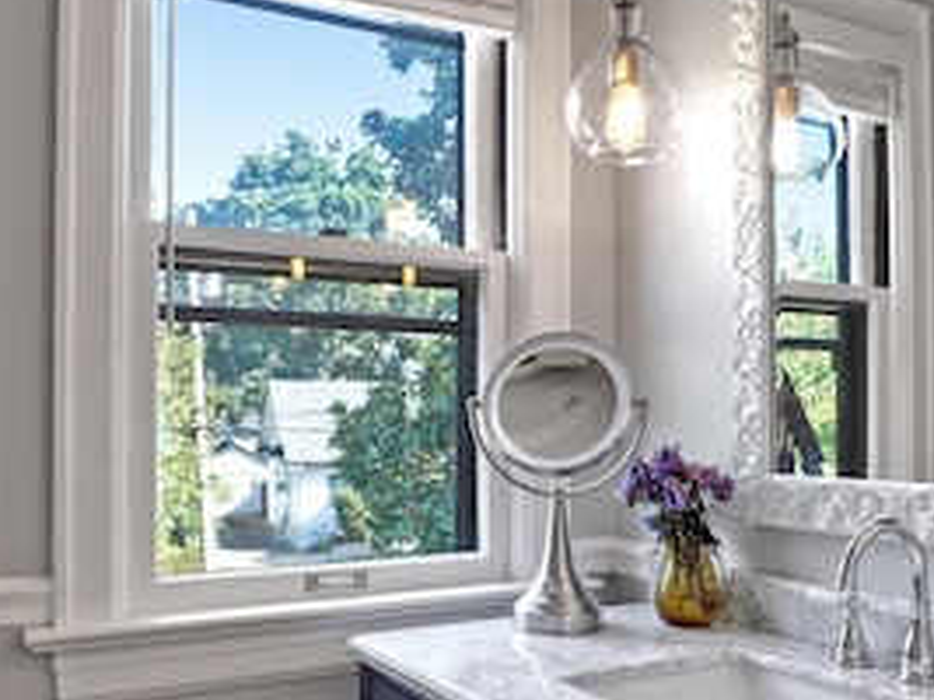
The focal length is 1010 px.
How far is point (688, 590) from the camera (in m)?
1.709
